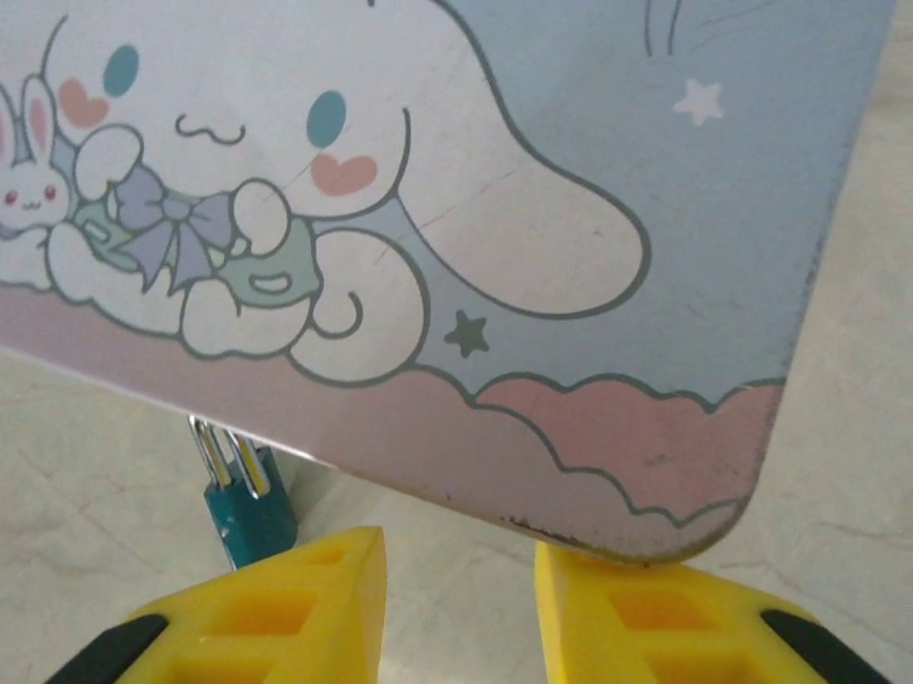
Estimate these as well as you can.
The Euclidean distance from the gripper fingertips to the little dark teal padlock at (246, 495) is 68 mm.
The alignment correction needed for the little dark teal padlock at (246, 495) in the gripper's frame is 52 mm to the left and 21 mm down.
